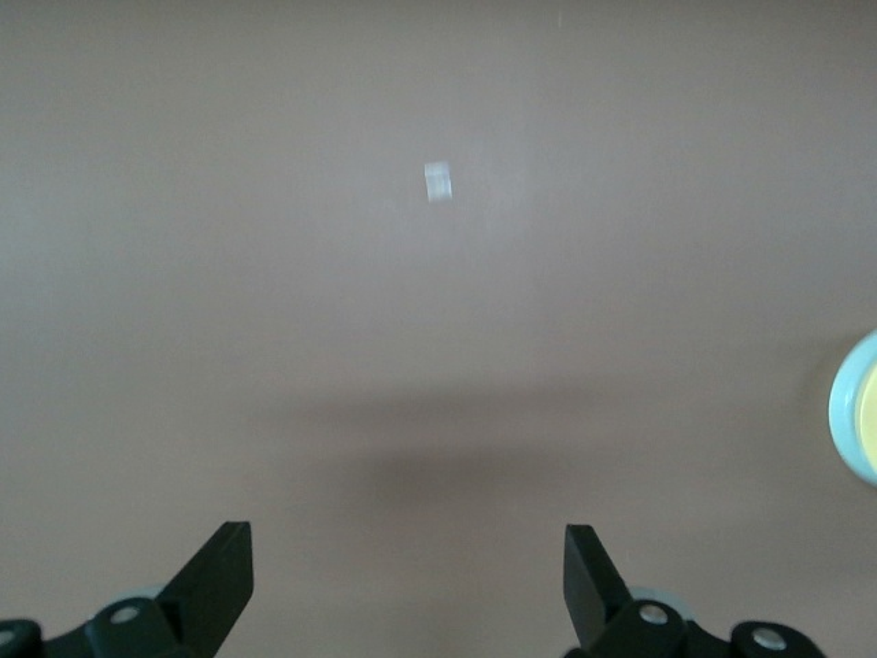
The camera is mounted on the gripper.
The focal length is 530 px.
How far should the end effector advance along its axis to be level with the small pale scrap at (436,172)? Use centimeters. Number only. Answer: 37.9
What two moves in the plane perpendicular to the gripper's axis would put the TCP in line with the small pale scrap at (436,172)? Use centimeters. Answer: 0.3 right, then 19.1 up
